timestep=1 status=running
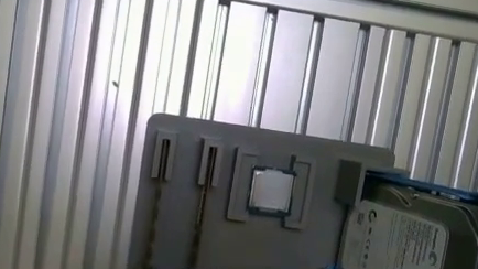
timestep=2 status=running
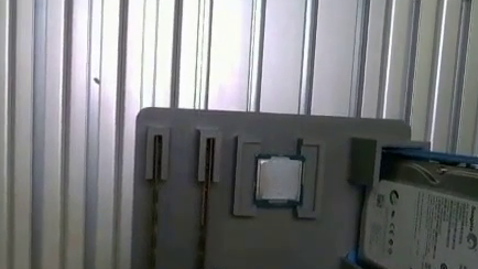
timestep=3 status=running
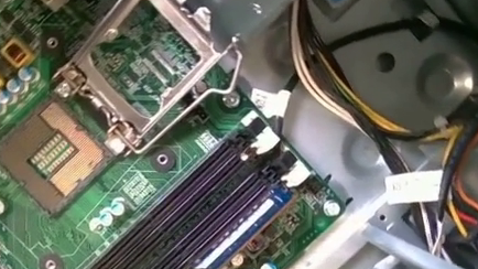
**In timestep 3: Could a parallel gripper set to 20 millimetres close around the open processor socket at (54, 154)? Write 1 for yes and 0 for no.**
0

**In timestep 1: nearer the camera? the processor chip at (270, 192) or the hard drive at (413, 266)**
The hard drive, I think.

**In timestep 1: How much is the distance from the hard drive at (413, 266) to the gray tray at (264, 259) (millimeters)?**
That's roughly 122 millimetres.

